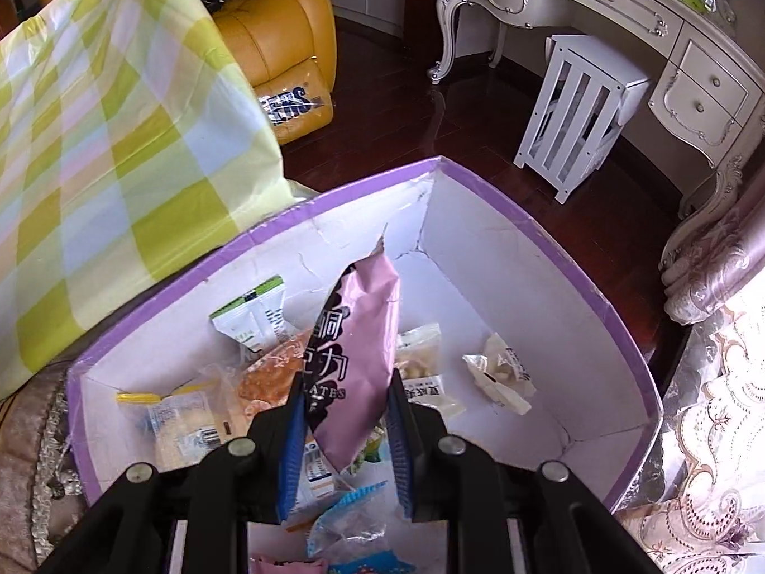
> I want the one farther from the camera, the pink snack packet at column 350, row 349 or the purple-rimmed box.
For the pink snack packet at column 350, row 349 versus the purple-rimmed box, the deeper object is the purple-rimmed box.
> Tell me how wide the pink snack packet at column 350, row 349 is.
Edge to edge, the pink snack packet at column 350, row 349 spans 2.8 cm.
